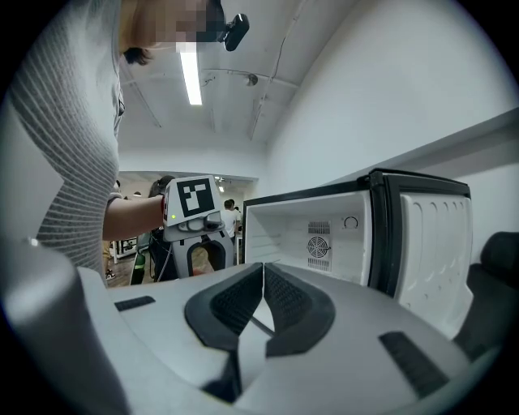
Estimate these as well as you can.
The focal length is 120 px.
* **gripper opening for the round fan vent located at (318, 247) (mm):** 83
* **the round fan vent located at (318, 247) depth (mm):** 426
